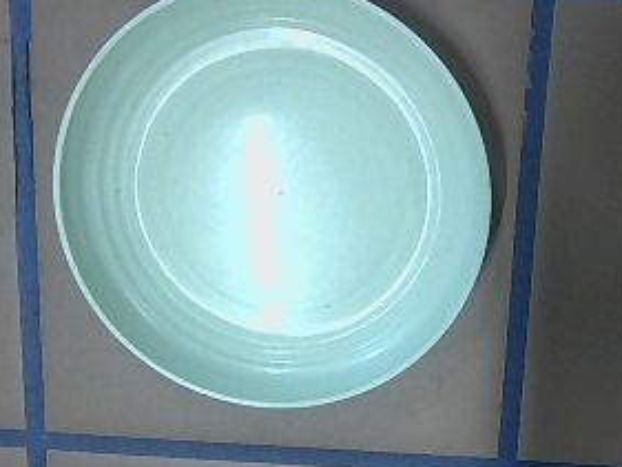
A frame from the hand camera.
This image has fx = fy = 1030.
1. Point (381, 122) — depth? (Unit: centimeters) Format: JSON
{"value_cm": 48.6}
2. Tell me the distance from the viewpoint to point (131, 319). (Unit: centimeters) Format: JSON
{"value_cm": 51.0}
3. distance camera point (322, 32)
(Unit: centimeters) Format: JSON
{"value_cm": 48.2}
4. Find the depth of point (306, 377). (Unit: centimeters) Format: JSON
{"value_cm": 50.5}
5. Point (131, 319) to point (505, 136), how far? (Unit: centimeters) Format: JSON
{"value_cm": 20.0}
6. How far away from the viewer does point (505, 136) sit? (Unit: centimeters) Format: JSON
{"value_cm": 48.1}
